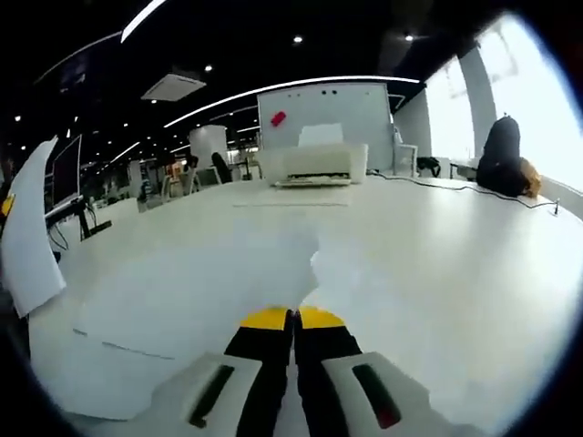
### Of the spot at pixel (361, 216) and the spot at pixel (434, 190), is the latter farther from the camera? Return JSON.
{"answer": true}

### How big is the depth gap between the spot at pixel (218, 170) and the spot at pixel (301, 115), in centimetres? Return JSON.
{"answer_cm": 165.7}

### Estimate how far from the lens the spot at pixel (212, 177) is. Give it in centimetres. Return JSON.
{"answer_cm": 277.3}

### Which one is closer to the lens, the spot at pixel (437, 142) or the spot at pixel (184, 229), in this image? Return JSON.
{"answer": "spot at pixel (184, 229)"}

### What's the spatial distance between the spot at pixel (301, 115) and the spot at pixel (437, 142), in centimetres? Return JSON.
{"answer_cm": 349.1}

